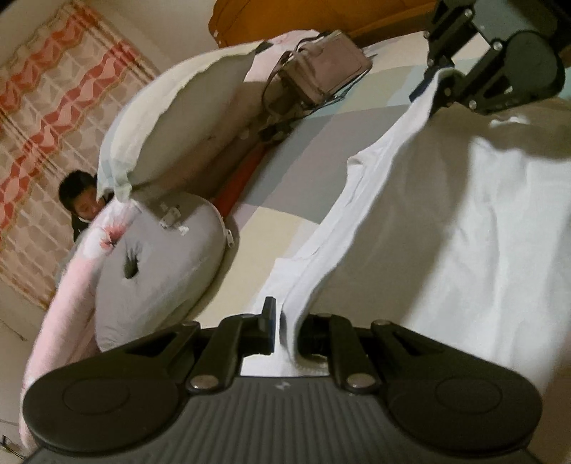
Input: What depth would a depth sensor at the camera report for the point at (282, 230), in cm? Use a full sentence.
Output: Along the camera's viewing axis, the point at (282, 230) is 34.4 cm out.
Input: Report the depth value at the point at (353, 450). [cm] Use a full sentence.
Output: The distance between the lens and the point at (353, 450) is 3.7 cm.
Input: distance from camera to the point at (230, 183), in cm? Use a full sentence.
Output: The camera sees the point at (230, 183) at a depth of 57.0 cm.
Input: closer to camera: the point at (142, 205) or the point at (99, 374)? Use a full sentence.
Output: Of the point at (142, 205) and the point at (99, 374), the one in front from the camera's view is the point at (99, 374).
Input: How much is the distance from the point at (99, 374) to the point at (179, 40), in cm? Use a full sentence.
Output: The straight-line distance between the point at (99, 374) and the point at (179, 40) is 237.4 cm.
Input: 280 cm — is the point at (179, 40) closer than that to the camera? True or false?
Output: true
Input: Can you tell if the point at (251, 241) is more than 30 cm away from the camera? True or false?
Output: true
